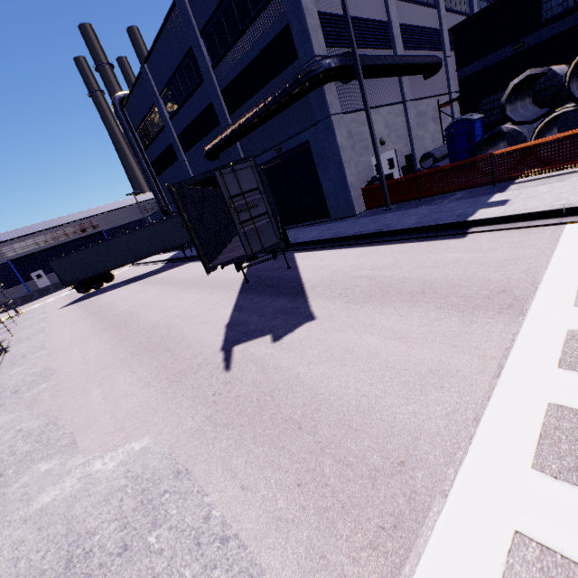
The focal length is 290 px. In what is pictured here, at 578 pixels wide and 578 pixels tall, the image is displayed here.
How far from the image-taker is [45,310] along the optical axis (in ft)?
82.3

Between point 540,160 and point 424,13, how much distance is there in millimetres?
17913

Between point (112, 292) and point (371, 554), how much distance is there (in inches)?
931

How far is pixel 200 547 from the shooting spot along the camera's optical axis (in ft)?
8.78

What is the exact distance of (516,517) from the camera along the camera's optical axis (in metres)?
2.20

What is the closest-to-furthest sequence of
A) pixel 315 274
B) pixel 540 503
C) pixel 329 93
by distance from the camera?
pixel 540 503
pixel 315 274
pixel 329 93

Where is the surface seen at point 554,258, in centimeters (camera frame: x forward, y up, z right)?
(537, 56, 494)

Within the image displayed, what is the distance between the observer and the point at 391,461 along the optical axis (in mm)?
2920

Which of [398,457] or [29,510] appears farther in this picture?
[29,510]

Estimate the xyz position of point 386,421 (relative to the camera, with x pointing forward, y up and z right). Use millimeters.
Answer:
(3369, -1542, 1132)

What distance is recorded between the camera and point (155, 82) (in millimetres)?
23484

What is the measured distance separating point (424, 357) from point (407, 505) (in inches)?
81.2

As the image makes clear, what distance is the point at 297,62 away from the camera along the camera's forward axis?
564 inches

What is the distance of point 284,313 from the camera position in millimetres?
7195

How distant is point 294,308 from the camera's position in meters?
7.30

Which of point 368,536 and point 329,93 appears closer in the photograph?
point 368,536

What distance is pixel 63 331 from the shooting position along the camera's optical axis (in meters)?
14.1

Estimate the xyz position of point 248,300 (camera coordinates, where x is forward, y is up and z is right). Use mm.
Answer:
(9109, -356, -1267)

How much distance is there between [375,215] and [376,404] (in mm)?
12156

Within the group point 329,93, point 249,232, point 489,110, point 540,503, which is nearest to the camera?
point 540,503

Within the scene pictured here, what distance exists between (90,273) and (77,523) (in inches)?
990

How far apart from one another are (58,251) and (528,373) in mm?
58514

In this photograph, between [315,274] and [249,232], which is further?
[315,274]
